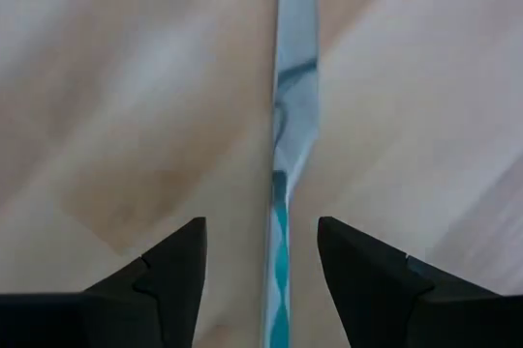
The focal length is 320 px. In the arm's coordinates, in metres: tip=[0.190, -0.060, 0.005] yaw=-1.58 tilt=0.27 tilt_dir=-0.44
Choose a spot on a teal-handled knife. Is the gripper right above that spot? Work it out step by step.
Teal-handled knife: pixel (292, 165)
Where the gripper would land: (256, 221)
Offset right in the image ≈ 0.015 m
Offset up in the image ≈ 0.022 m
Image right, in the arm's axes = (cos(yaw), sin(yaw)) = (cos(-1.58), sin(-1.58)) = (-0.009, -1.000)
Image up, in the arm's axes = (-sin(yaw), cos(yaw)) = (1.000, -0.009)
Move = offset right * image right + offset up * image up = 0.015 * (-0.009, -1.000) + 0.022 * (1.000, -0.009) = (0.022, -0.015) m
New position = tip + move = (0.190, -0.060) + (0.022, -0.015) = (0.212, -0.075) m
Distance to move = sqrt(0.022^2 + (-0.015)^2) = 0.027 m
Lined up (within 0.02 m)? 0.027 >= 0.02, so no
